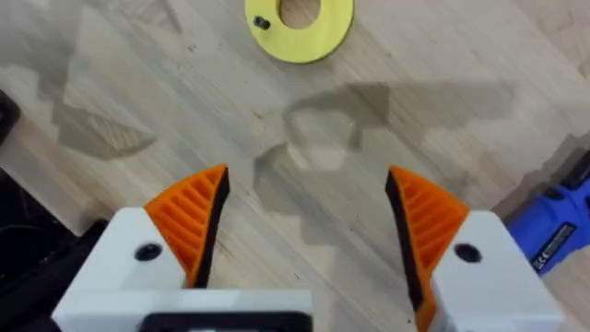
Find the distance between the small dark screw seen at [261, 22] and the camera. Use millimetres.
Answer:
Somewhere near 268 millimetres.
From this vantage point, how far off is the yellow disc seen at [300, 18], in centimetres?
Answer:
About 28.9 centimetres.
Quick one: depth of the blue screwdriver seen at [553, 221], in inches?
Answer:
That's 10.3 inches.
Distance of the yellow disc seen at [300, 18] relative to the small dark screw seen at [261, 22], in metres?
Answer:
About 0.039 metres.
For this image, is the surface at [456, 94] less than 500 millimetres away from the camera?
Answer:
yes
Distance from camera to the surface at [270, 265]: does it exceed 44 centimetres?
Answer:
no
